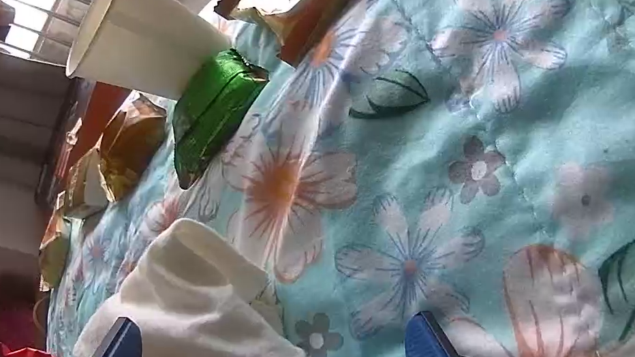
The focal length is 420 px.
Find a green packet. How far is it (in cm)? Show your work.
Position in the image: (214, 102)
Edge pixels: (174, 163), (243, 58)
Span in pixels = sqrt((243 - 174)^2 + (163 - 58)^2) = 126 px
Actual span: about 6.9 cm
Distance from the camera = focal length * actual span / span in pixels = 420 * 6.9 / 126 = 23.0 cm
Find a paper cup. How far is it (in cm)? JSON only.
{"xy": [139, 40], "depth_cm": 20.5}
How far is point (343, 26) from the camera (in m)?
0.15
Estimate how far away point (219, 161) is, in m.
0.20
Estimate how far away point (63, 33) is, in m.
2.06
